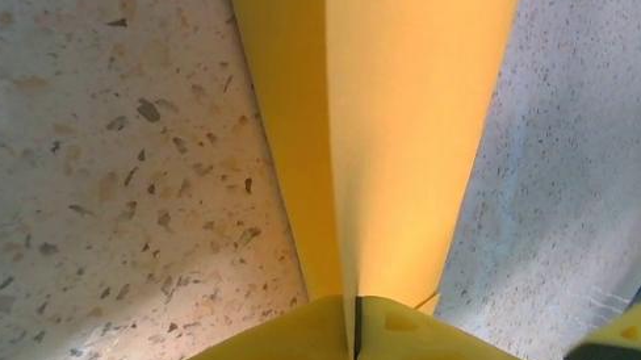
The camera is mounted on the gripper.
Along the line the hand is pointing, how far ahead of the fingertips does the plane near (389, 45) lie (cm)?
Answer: Approx. 6.5 cm.
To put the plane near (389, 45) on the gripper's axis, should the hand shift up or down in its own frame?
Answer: Up.
